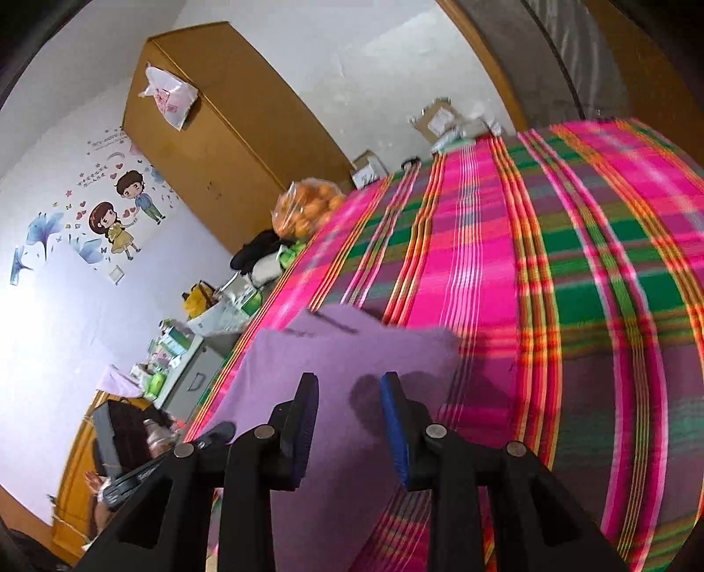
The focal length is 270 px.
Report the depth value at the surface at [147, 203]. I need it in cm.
Around 126.4 cm.
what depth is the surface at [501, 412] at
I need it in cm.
Depth: 13.4 cm.
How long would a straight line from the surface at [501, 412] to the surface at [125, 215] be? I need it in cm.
roughly 190.2 cm
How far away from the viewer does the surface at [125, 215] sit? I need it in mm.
Somewhere near 1159 mm.
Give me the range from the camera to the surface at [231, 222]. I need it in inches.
Roughly 55.7 in.
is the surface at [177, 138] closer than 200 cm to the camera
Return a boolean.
True
